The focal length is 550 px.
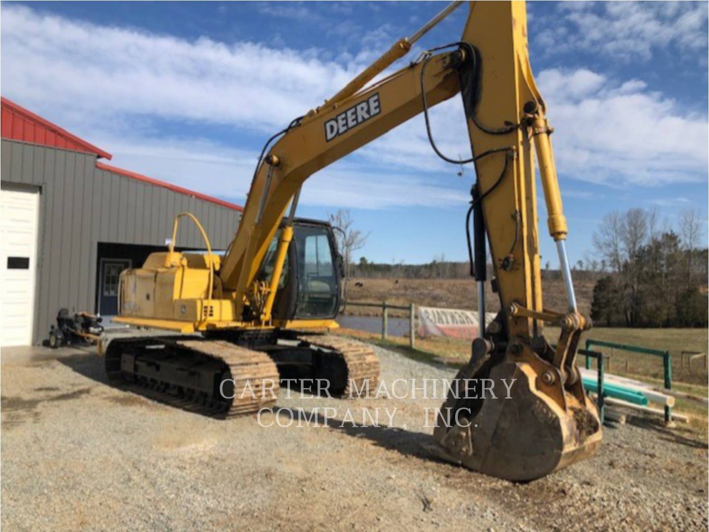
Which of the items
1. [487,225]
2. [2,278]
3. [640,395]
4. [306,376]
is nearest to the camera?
[487,225]

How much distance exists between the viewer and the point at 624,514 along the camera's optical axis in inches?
153

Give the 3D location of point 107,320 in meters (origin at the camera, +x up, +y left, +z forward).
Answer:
(-1.57, 7.13, 15.99)

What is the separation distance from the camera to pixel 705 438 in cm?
639

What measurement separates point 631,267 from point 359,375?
39.0 metres

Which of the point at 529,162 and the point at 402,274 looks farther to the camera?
the point at 402,274

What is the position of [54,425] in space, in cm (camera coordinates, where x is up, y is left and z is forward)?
(-177, 332, 615)

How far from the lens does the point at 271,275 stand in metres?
7.66

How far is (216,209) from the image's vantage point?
16.0 meters

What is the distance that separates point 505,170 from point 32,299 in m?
11.8

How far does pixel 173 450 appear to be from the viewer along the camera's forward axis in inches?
209

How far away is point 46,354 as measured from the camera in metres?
11.4

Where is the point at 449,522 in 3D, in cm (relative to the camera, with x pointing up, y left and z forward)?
(-171, -63, 369)

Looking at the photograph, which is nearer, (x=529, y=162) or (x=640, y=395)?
(x=529, y=162)

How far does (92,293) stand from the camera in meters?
13.4

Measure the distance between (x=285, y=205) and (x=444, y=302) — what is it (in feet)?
113

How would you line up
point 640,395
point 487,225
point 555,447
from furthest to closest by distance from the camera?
point 640,395
point 487,225
point 555,447

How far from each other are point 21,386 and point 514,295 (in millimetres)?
7429

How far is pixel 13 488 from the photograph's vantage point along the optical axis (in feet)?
14.0

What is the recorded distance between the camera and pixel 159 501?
4047 mm

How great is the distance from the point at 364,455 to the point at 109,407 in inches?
149

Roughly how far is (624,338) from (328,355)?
23504 mm
